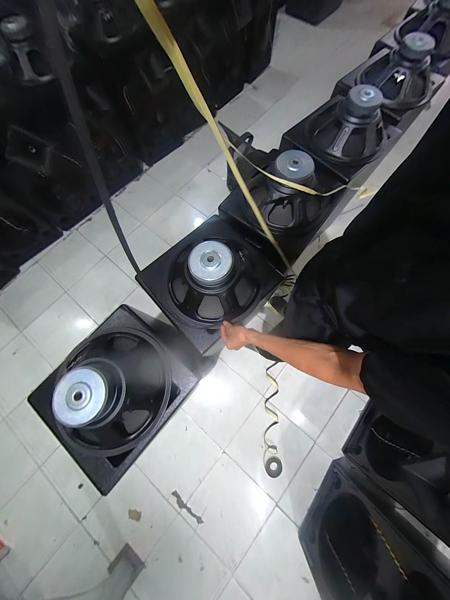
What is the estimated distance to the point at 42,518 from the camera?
1.05 m

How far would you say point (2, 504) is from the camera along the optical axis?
3.444ft

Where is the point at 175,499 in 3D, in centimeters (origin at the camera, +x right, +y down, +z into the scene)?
(-28.0, 113.0, 108.0)

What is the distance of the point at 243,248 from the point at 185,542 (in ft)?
5.12

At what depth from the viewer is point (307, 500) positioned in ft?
3.46

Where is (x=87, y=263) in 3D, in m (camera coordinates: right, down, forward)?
(-1.095, -0.292, 1.519)

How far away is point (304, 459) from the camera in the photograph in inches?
43.87

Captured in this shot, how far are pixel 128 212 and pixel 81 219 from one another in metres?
0.36

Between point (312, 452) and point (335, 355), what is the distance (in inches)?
45.00

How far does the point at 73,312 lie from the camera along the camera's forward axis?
138.7 cm

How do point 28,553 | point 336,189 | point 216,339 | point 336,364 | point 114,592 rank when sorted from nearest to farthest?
point 336,364, point 216,339, point 336,189, point 114,592, point 28,553

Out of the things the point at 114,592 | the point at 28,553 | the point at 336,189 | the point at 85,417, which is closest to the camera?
the point at 85,417

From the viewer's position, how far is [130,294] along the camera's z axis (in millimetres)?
1424

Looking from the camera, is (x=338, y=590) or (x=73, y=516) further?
(x=73, y=516)

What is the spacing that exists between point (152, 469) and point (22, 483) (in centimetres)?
73.9

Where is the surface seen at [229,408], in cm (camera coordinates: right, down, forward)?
(2.9, 68.5, 120.1)

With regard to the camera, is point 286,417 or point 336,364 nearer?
point 336,364

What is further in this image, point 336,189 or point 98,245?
point 98,245

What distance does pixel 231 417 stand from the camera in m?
1.19

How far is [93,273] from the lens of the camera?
4.800 ft

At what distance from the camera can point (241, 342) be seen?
1.791 ft

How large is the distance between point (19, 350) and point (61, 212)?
991 millimetres

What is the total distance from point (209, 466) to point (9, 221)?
1950mm
